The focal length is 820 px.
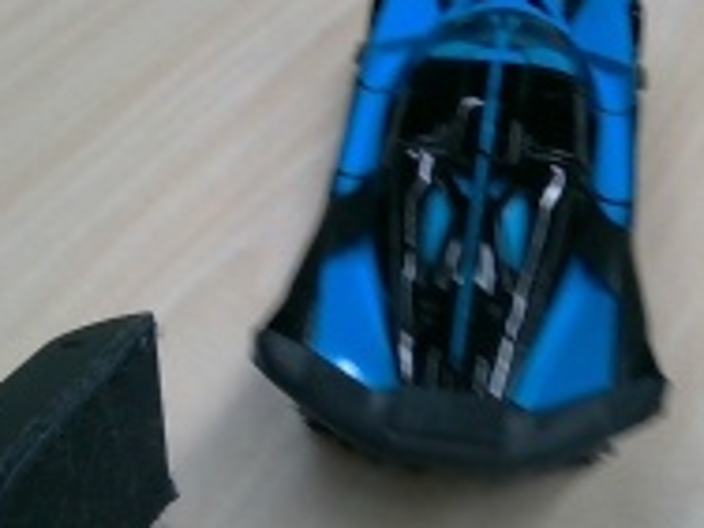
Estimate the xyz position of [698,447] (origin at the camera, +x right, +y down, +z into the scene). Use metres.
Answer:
(0.068, 0.036, 0.152)

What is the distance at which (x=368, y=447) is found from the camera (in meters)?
0.13

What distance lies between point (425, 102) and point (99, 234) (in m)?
0.08

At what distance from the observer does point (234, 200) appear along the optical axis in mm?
200

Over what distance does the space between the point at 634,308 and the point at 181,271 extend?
0.332 ft

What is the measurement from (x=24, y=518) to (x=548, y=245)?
0.10m

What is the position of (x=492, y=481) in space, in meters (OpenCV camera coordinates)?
(0.027, 0.042, 0.153)

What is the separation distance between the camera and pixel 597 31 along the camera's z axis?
189mm

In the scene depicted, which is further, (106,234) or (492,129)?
(106,234)

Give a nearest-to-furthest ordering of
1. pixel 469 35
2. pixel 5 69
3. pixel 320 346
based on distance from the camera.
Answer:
pixel 320 346 < pixel 469 35 < pixel 5 69

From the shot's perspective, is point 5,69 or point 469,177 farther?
point 5,69

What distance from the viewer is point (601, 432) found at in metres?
0.13

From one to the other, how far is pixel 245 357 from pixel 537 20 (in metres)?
0.10

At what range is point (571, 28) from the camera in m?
0.19

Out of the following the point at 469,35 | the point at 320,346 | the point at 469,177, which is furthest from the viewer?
the point at 469,35

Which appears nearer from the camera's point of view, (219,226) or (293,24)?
(219,226)

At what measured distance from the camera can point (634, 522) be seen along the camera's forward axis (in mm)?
145

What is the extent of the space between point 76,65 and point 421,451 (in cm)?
16.3

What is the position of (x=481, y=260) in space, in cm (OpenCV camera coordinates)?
(2.4, -0.1, 14.9)

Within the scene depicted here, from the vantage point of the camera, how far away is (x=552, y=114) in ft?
0.56

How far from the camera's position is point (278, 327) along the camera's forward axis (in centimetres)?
14.2

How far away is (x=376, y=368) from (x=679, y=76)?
0.13m

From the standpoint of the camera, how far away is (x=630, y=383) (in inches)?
5.13
